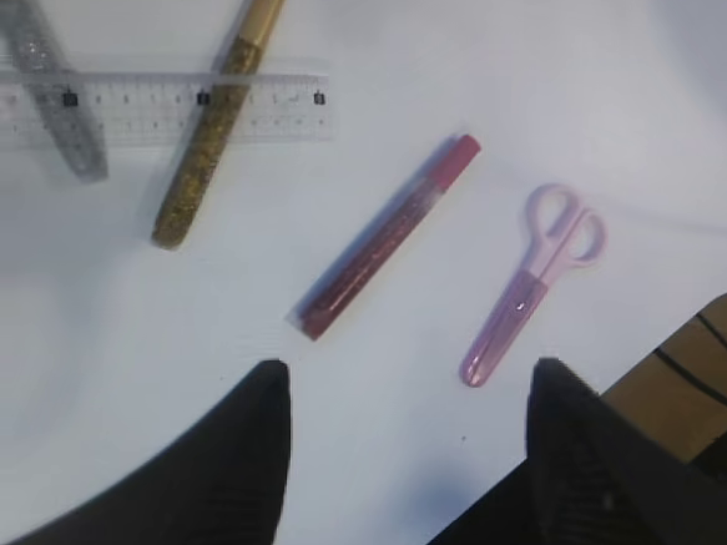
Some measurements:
The red glue pen located at x=388, y=236 is the target; the vertical direction the gold glue pen located at x=217, y=111 needs to travel in the image is down.
Moving the gold glue pen located at x=217, y=111 over to the red glue pen located at x=388, y=236 requires a horizontal shift in the frame to the right.
